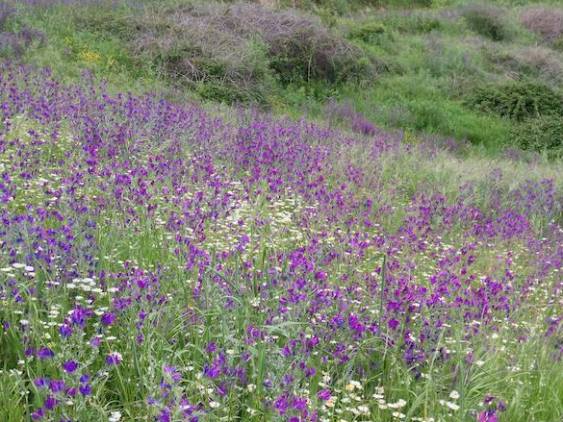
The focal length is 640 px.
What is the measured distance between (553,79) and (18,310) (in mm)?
20484

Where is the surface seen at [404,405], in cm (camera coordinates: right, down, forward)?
(53, 85, 271)

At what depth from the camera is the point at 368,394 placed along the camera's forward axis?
9.48 feet

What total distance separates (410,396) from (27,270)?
6.00 ft

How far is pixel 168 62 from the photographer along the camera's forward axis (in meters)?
13.5

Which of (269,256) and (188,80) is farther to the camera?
(188,80)

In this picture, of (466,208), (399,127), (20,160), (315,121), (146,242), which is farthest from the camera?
(399,127)

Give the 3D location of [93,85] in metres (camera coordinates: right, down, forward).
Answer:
(-2.59, -1.76, 9.55)

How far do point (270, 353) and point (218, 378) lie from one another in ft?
0.72

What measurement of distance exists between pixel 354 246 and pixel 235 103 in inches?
324

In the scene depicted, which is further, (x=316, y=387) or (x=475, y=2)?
(x=475, y=2)

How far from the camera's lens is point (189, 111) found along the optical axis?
9.03 meters

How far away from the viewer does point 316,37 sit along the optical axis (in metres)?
16.6

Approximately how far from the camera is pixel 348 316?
3.30m

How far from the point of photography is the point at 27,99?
281 inches

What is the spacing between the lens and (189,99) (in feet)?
38.6

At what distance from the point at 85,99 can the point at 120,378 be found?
229 inches

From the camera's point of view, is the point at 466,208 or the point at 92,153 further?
the point at 466,208

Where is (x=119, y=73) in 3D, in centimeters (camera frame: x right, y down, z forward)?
(-284, -244, 1210)

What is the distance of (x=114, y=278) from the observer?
10.8 feet

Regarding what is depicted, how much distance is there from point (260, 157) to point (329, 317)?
4531 mm

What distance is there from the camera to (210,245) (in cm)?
415

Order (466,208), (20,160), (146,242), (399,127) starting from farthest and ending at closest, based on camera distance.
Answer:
(399,127) > (466,208) > (20,160) > (146,242)
